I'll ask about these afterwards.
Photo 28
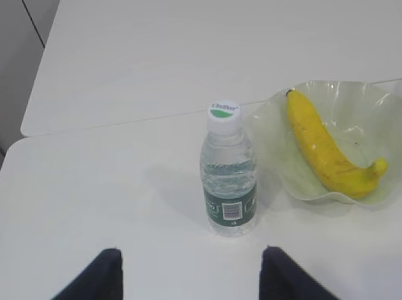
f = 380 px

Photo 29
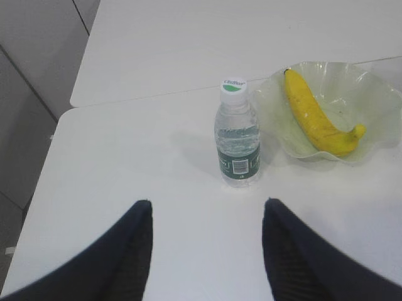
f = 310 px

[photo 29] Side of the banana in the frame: right.
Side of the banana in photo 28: right.
